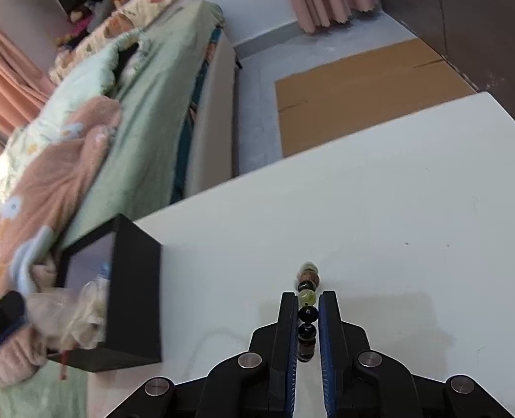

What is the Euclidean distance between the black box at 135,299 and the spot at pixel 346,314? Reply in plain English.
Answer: The Euclidean distance from the black box at 135,299 to the spot at pixel 346,314 measures 0.156m.
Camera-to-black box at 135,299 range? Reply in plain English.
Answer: The camera sees the black box at 135,299 at a depth of 0.214m.
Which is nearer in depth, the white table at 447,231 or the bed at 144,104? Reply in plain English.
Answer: Out of the white table at 447,231 and the bed at 144,104, closest to the camera is the white table.
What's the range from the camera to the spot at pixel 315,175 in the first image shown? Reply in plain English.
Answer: From where the picture was taken, the spot at pixel 315,175 in the first image shown is about 0.238m away.
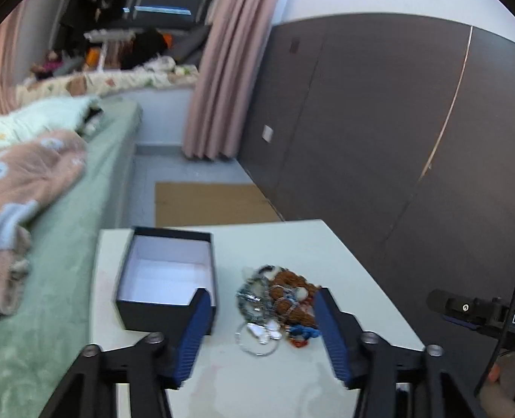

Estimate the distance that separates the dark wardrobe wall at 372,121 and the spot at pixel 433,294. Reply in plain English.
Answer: Taking depth into account, the dark wardrobe wall at 372,121 and the spot at pixel 433,294 are 0.764m apart.
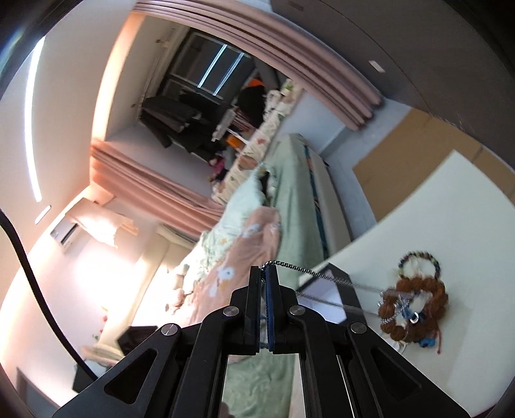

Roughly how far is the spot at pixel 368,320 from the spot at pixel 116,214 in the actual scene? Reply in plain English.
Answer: The distance from the spot at pixel 368,320 to the spot at pixel 116,214 is 2.663m.
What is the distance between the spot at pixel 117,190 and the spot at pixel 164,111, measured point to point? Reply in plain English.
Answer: The segment joining the spot at pixel 117,190 and the spot at pixel 164,111 has a length of 1.162m.
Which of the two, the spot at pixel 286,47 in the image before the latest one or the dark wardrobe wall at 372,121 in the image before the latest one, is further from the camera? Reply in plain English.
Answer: Between the spot at pixel 286,47 in the image before the latest one and the dark wardrobe wall at 372,121 in the image before the latest one, the one lying at greater depth is the spot at pixel 286,47 in the image before the latest one.
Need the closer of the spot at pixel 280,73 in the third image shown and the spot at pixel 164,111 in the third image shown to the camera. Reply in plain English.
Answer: Depth-wise, of the spot at pixel 280,73 in the third image shown and the spot at pixel 164,111 in the third image shown, the nearer is the spot at pixel 280,73 in the third image shown.
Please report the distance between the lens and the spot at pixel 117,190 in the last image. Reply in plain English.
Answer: Seen from the camera, the spot at pixel 117,190 in the last image lies at a depth of 2.051m.
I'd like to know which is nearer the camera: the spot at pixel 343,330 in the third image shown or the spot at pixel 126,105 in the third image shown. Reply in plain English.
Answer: Depth-wise, of the spot at pixel 343,330 in the third image shown and the spot at pixel 126,105 in the third image shown, the nearer is the spot at pixel 343,330 in the third image shown.
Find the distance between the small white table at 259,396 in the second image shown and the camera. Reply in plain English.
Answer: The scene depth at the small white table at 259,396 in the second image shown is 0.176m.
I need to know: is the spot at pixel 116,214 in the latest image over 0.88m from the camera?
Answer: yes
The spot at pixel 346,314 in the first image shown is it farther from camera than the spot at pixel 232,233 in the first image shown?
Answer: no
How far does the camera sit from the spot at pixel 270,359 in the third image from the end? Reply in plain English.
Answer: From the lens, the spot at pixel 270,359 in the third image from the end is about 0.076m away.
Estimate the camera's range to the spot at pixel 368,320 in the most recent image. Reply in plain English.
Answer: The spot at pixel 368,320 in the most recent image is at a depth of 0.238m.
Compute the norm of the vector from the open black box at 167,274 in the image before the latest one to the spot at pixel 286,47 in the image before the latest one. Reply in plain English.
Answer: Straight-line distance, the open black box at 167,274 in the image before the latest one to the spot at pixel 286,47 in the image before the latest one: 1.471m.
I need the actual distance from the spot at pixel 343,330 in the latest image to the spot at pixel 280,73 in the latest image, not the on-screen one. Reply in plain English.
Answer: The estimated distance from the spot at pixel 280,73 in the latest image to the spot at pixel 343,330 in the latest image is 1.882m.
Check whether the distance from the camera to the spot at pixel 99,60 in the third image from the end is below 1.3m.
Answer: yes
